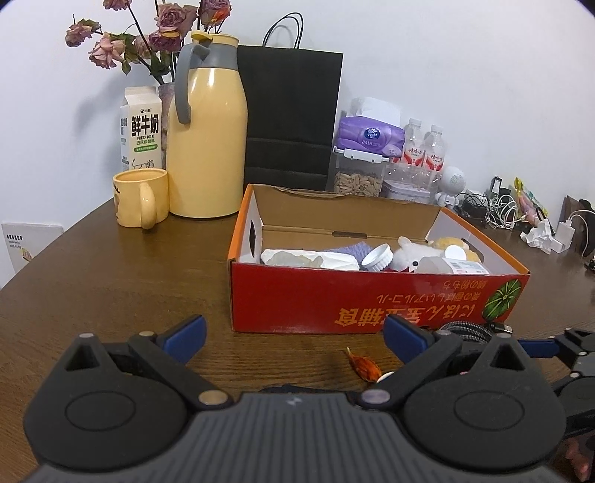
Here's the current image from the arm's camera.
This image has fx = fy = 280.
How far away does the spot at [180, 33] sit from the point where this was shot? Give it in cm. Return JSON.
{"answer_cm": 35.1}

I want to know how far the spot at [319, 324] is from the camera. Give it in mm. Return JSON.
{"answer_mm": 231}

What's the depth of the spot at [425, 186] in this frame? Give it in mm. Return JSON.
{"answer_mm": 649}

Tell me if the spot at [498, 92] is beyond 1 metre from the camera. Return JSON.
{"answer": false}

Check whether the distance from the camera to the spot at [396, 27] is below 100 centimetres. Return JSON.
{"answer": true}

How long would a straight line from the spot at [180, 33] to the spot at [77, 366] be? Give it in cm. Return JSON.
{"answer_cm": 52.7}

